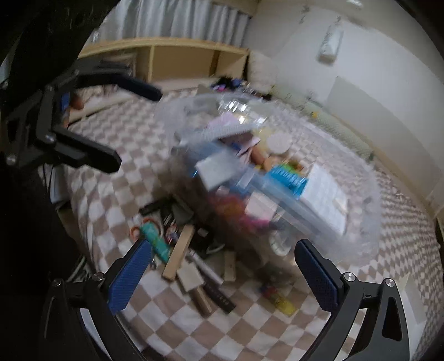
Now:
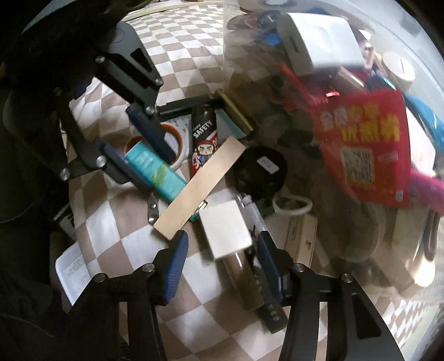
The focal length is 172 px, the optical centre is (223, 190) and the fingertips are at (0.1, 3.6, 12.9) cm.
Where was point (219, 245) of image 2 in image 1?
[187, 285]
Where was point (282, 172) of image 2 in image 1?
[211, 233]
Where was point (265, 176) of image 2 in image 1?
[202, 238]
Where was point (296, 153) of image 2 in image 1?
[217, 222]
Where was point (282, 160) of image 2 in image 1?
[210, 227]
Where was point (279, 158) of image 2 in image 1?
[208, 227]
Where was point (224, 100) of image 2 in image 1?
[175, 199]
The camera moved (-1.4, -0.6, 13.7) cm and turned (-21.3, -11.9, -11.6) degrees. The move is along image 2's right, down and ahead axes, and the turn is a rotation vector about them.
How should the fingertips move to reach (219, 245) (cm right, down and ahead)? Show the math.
Match in image 1: (187, 285)
Lens distortion: too large to triangulate
Depth ≈ 12.5 cm
Right of the camera = (x − centre x) × depth / focal length = (219 − 223) × 12.5 / 172 = -0.3 cm
Down from the camera = (y − centre y) × depth / focal length = (245 − 190) × 12.5 / 172 = 4.0 cm
Offset = (right, down, depth) − fingertips = (-0.3, 4.0, 12.5) − (0.1, 3.6, 12.9) = (-0.4, 0.4, -0.4) cm
Between the fingers? yes
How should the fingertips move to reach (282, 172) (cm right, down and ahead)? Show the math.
Match in image 1: (211, 233)
Lens distortion: too large to triangulate
Depth ≈ 15.7 cm
Right of the camera ≈ 5.6 cm
Down from the camera ≈ -1.7 cm
Offset = (right, down, depth) − fingertips = (5.6, -1.7, 15.7) − (0.1, 3.6, 12.9) = (5.5, -5.3, 2.8) cm
Between the fingers? no
